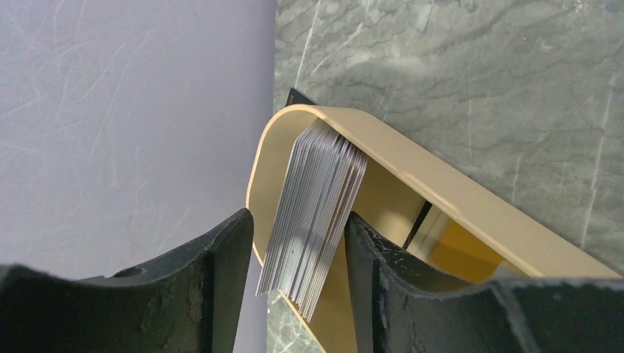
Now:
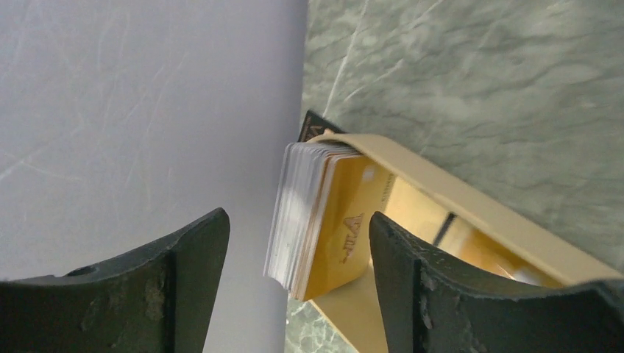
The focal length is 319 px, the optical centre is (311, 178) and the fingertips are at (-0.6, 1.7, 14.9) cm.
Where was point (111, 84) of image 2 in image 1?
[69, 57]
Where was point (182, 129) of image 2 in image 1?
[147, 107]
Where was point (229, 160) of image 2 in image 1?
[200, 142]
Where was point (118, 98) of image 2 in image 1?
[78, 71]
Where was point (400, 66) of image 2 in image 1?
[360, 30]
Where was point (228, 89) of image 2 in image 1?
[197, 69]
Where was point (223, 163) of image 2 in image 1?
[193, 144]
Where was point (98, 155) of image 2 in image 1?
[57, 128]
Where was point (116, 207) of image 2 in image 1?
[79, 182]
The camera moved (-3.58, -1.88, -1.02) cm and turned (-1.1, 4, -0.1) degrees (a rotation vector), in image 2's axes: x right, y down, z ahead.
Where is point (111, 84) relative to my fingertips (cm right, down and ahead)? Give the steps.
Match in image 1: (69, 57)
Lens distortion: small
Without the rotation = (69, 57) rotated by (1.1, -4, 0.1) degrees = (30, 42)
Parallax in x = 30 - 111 = -81 px
Pixels from centre = 30 - 311 = -281 px
Depth = (focal length * move right - pixels from centre * move ahead) / parallax = (319 * (-3.58) - (-281) * (-1.02)) / (-81) = (-1142.02 - 286.62) / (-81) = -1428.64 / (-81) = 17.6 cm
Right of the camera = (x - centre x) * depth / focal length = (111 - 311) * 17.6 / 319 = -11.0 cm
Down from the camera = (y - centre y) * depth / focal length = (84 - 178) * 17.6 / 319 = -5.2 cm
From the fingertips = (right, down, depth) - fingertips = (-11.0, -5.2, 17.6) - (-0.6, 1.7, 14.9) = (-10.4, -6.9, 2.7) cm
Would closing now pinch that exact spot? no
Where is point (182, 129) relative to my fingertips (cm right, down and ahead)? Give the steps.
Match in image 1: (147, 107)
Lens distortion: small
Without the rotation = (147, 107) rotated by (1.1, -4, 0.1) degrees = (117, 97)
Parallax in x = 117 - 182 = -65 px
Pixels from centre = 117 - 311 = -194 px
Depth = (focal length * move right - pixels from centre * move ahead) / parallax = (319 * (-3.58) - (-194) * (-1.02)) / (-65) = (-1142.02 - 197.88) / (-65) = -1339.9 / (-65) = 20.6 cm
Right of the camera = (x - centre x) * depth / focal length = (182 - 311) * 20.6 / 319 = -8.3 cm
Down from the camera = (y - centre y) * depth / focal length = (129 - 178) * 20.6 / 319 = -3.2 cm
From the fingertips = (right, down, depth) - fingertips = (-8.3, -3.2, 20.6) - (-0.6, 1.7, 14.9) = (-7.7, -4.9, 5.7) cm
Would closing now pinch that exact spot? no
